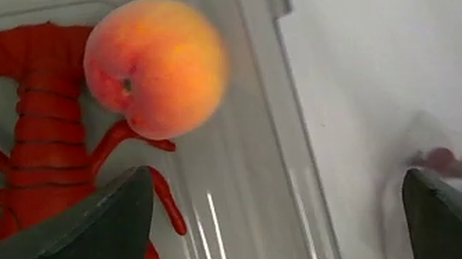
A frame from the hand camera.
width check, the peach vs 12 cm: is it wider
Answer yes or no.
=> No
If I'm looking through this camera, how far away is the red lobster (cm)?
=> About 29.9 cm.
